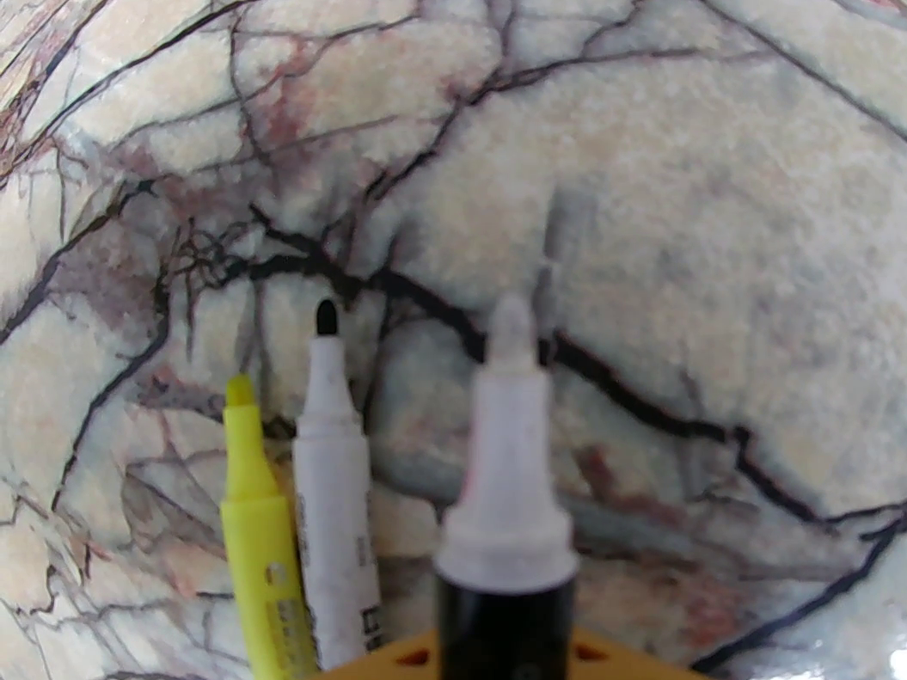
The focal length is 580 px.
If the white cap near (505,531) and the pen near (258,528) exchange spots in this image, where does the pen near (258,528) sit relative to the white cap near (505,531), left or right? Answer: right
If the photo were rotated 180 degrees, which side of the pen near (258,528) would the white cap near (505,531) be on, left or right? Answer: left
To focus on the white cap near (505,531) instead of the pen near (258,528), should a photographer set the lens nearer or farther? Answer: nearer
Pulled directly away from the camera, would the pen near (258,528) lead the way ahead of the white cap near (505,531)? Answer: yes
